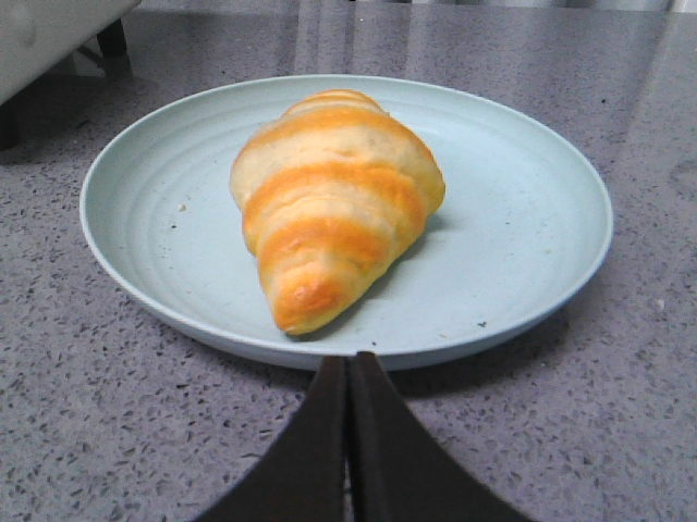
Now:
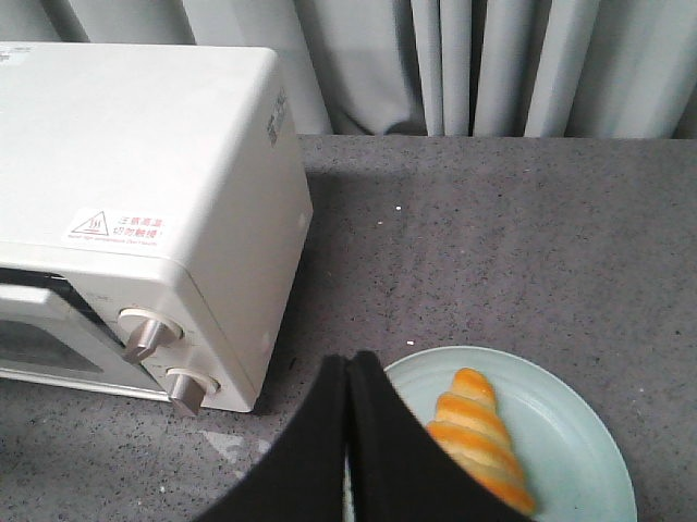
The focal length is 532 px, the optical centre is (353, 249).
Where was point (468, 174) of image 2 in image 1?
[348, 17]
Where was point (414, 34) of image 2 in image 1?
out of view
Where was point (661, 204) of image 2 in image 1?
[559, 34]
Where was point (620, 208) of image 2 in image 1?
[516, 35]
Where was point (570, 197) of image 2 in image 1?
[461, 29]
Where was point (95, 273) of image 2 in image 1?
out of view
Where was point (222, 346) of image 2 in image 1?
out of view
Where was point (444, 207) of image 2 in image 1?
[319, 33]
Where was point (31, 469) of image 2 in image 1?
out of view
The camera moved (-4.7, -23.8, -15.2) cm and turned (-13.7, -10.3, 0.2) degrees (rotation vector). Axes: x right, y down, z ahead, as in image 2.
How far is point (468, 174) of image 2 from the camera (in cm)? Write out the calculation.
Same point in image 1: (348, 17)
Lens distortion: small
Without the rotation = (348, 17) rotated by (13.7, 10.3, -0.2) degrees = (450, -162)
Shift in y = -162 - 174 = -336 px
Pixels from centre = -162 - 249 = -411 px
Depth = (focal length * move down - pixels from centre * move ahead) / shift = (532 * (-23.8) - (-411) * (-15.2)) / (-336) = (-12661.6 - 6247.2) / (-336) = -18908.8 / (-336) = 56.3 cm
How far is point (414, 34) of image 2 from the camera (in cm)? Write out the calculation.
Same point in image 1: out of view, so can't triangulate
Depth by eye ≈ 54.4 cm
